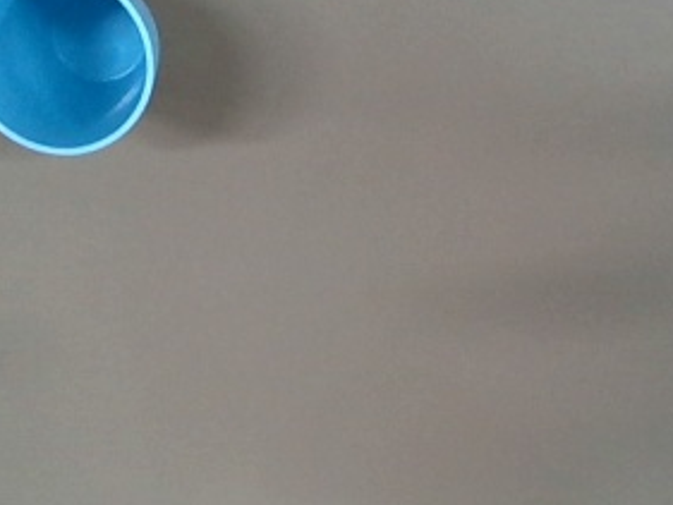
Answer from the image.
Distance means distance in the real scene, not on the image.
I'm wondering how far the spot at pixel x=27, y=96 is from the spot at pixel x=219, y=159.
11.4 cm.
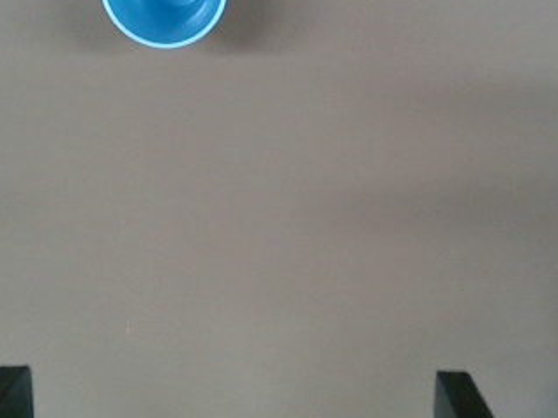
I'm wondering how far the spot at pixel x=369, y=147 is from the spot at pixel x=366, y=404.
26.0 cm.
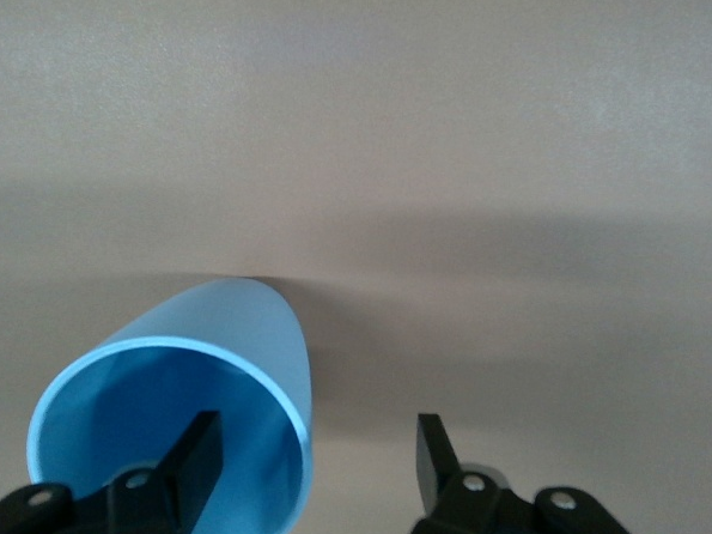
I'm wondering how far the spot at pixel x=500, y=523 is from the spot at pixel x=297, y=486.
6.0 cm.
